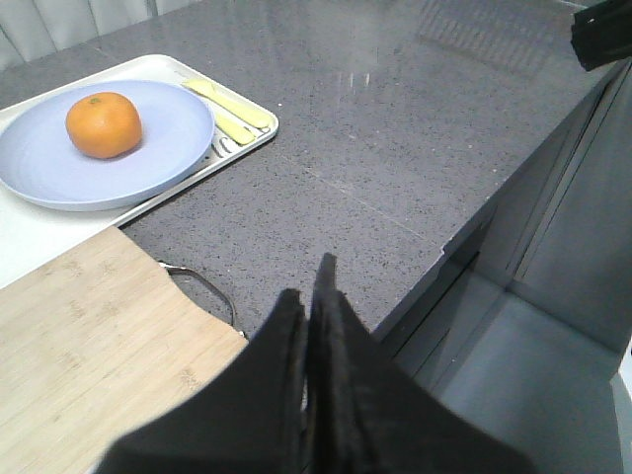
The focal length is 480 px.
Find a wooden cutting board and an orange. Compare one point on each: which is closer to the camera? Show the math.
Wooden cutting board: at (106, 346), depth: about 36.1 cm
Orange: at (104, 127), depth: about 49.2 cm
Comparison: 36.1 < 49.2
Closer to the camera: wooden cutting board
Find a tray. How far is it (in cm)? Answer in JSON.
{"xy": [36, 232], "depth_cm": 45.7}
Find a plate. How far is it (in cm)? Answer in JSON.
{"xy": [44, 170], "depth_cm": 52.1}
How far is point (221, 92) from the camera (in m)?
0.63
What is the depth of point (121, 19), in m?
0.79
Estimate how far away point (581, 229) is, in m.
1.16
